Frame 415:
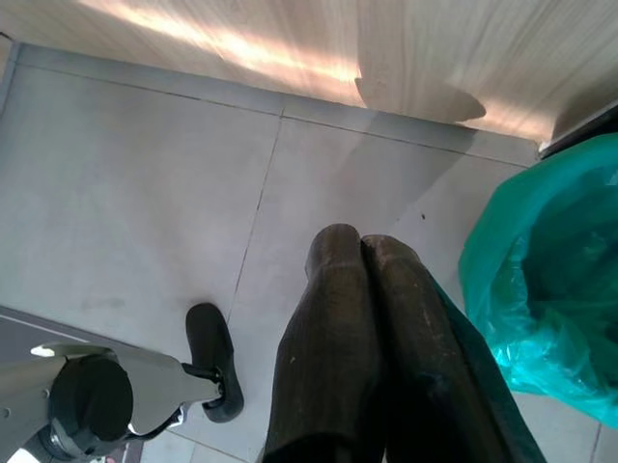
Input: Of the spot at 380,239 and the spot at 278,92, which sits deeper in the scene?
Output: spot at 278,92
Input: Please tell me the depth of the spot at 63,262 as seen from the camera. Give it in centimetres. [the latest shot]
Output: 72.6
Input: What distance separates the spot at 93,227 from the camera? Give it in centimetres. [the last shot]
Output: 71.9
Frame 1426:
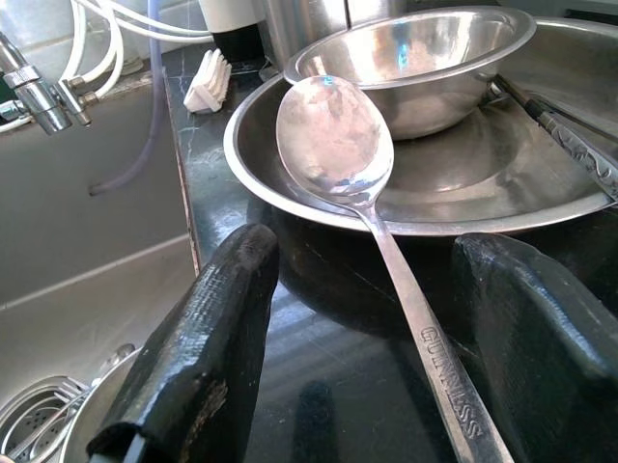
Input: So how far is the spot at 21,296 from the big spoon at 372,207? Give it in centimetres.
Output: 59.2
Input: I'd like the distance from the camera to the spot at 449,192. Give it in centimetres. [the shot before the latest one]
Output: 60.7
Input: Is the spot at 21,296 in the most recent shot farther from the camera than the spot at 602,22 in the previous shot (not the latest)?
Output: yep
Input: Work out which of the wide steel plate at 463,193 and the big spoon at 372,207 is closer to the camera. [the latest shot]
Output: big spoon
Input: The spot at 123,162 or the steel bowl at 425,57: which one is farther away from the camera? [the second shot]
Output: spot at 123,162
